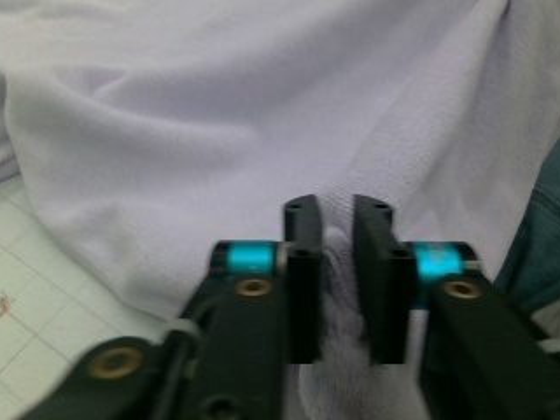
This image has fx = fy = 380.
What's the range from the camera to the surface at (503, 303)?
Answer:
Looks like 6.4 centimetres.
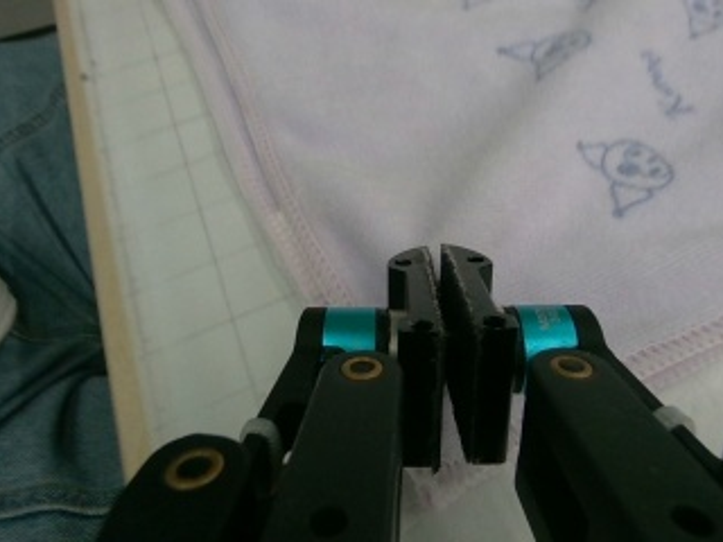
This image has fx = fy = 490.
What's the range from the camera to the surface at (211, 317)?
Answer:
Looks like 12.7 centimetres.
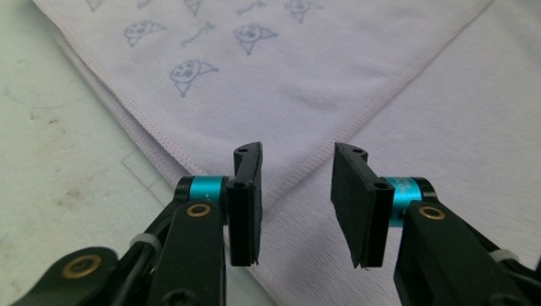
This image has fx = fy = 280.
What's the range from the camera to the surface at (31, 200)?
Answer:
Looks like 13.7 centimetres.
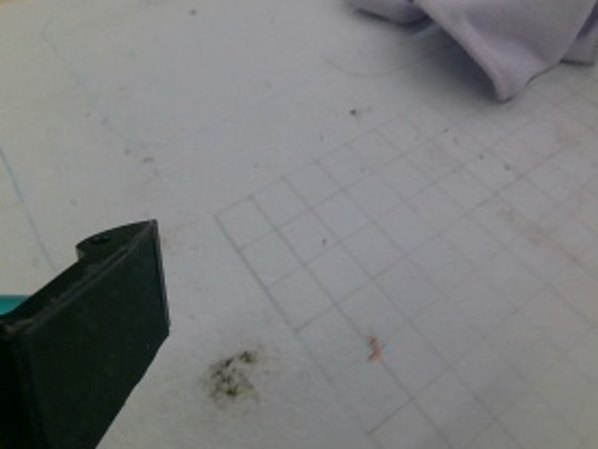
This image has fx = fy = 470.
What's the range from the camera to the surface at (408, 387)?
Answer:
Looks like 17.4 centimetres.
